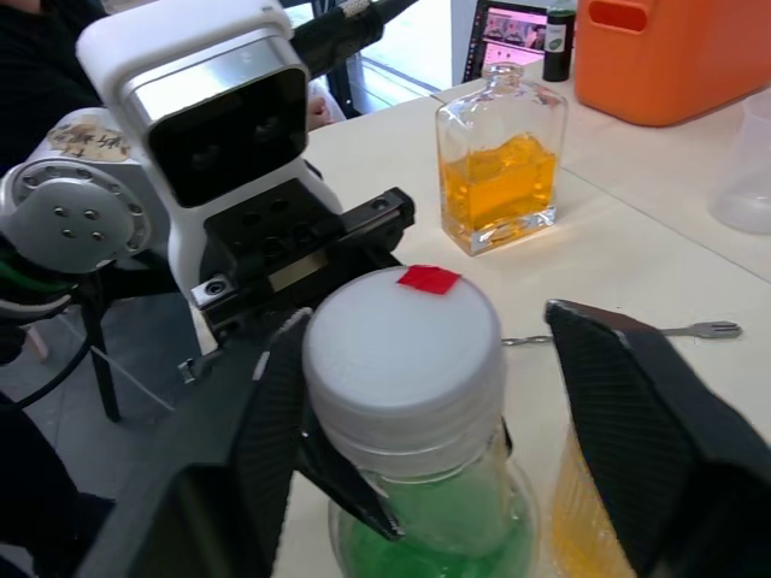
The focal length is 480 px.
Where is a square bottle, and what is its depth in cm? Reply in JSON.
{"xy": [501, 163], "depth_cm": 37.8}
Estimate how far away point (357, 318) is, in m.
0.089
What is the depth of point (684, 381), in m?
0.066
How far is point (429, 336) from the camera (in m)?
0.083
